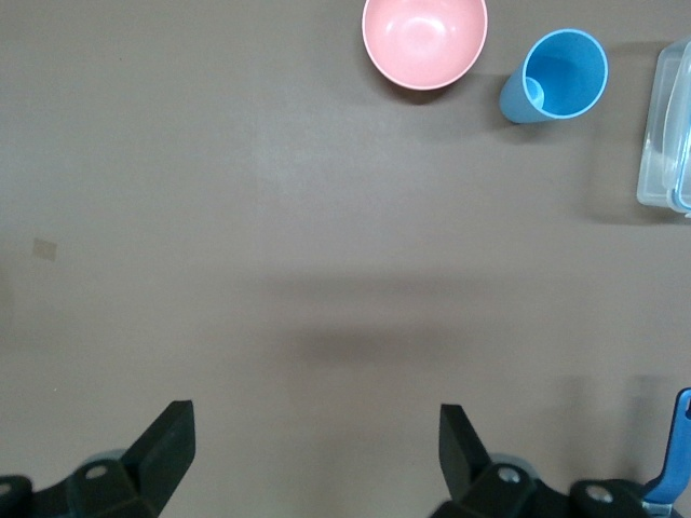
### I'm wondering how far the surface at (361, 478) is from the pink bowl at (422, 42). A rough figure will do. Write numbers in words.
five hundred seventy-three millimetres

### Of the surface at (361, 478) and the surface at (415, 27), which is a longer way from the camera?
the surface at (361, 478)

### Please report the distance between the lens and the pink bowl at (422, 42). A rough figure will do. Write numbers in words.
four hundred eighty-four millimetres

